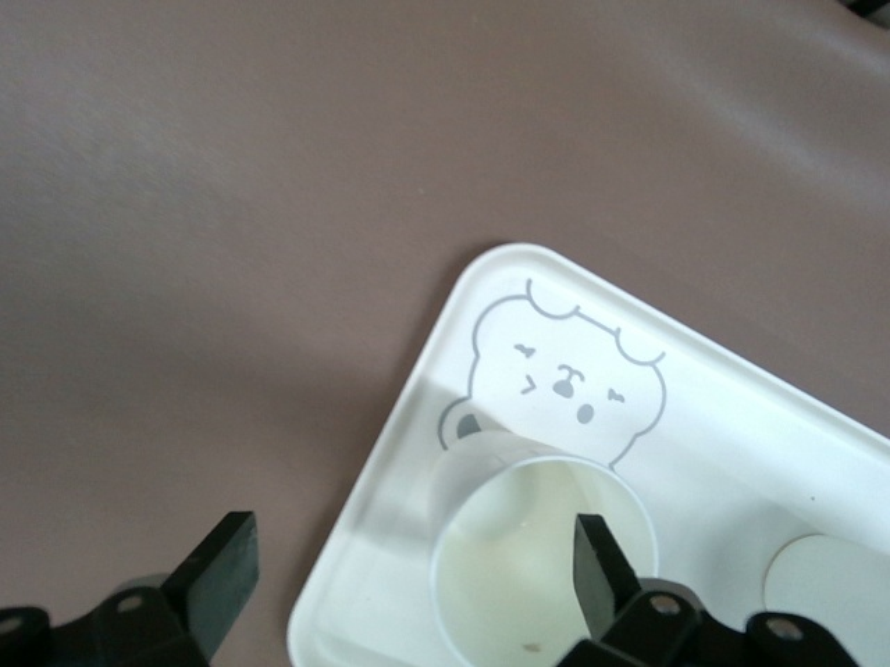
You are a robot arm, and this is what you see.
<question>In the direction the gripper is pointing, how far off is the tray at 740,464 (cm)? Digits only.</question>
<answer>10.3</answer>
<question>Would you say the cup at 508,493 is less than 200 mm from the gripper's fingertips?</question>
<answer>yes</answer>
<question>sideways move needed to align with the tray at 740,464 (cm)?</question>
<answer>right by 15.5</answer>
